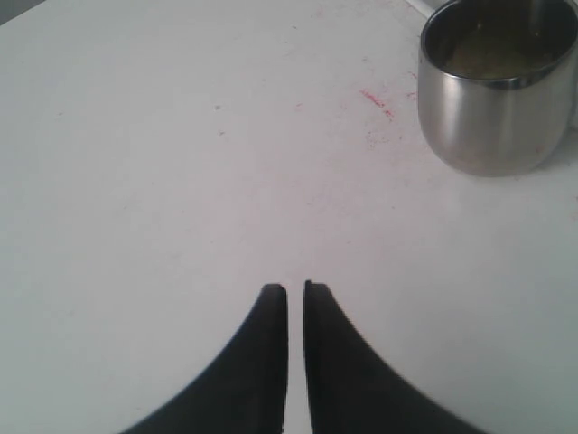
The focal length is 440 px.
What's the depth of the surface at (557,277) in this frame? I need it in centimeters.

29.4

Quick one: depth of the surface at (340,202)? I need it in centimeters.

37.2

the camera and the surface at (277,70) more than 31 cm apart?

yep

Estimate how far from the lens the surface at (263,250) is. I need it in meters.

0.362

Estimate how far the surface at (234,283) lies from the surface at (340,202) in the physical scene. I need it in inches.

4.3

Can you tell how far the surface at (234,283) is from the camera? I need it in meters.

0.349

